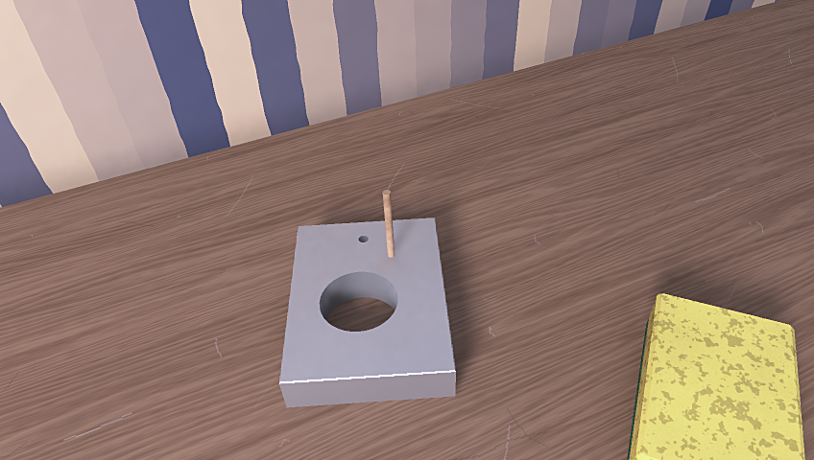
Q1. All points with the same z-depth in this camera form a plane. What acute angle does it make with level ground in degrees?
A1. 48

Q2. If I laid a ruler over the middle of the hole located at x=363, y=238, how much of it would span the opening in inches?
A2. 0.2

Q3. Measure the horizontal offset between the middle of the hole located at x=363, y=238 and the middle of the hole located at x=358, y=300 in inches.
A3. 1.8

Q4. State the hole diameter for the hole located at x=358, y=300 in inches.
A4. 1.6

